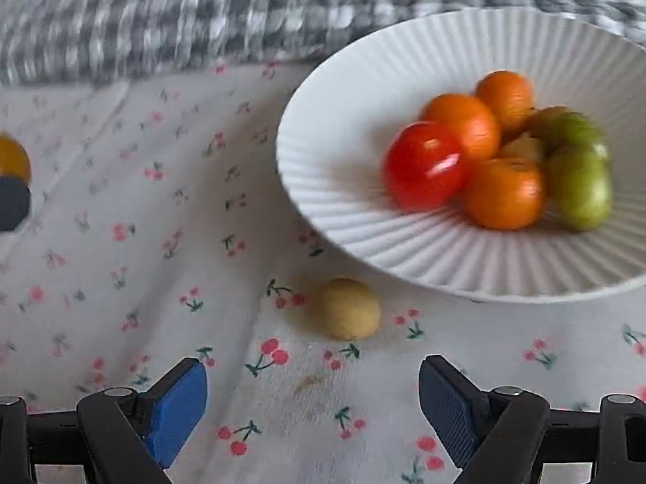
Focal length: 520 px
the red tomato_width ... 35 millimeters
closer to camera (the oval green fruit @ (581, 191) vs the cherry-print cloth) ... The oval green fruit
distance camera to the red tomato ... 202 millimeters
